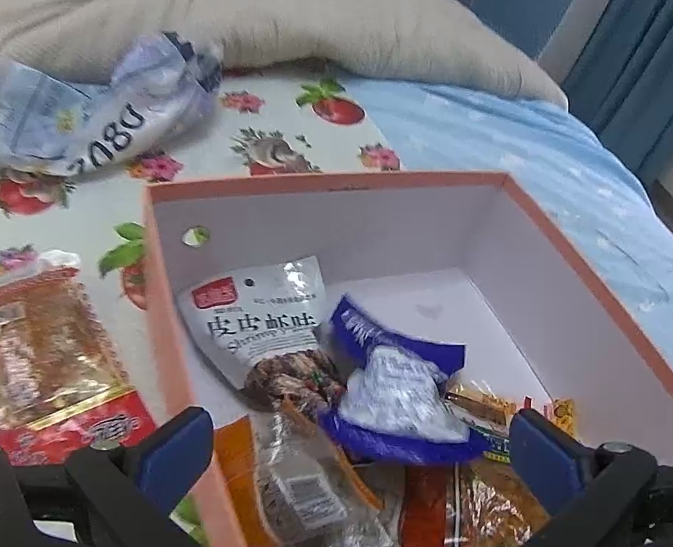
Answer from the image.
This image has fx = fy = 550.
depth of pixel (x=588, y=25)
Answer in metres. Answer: 2.016 m
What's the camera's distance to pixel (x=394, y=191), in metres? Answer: 0.418 m
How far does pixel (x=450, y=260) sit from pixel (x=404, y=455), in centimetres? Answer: 26.2 cm
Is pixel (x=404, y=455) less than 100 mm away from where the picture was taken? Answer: no
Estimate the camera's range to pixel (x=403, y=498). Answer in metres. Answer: 0.315 m
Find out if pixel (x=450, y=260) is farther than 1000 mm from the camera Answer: no
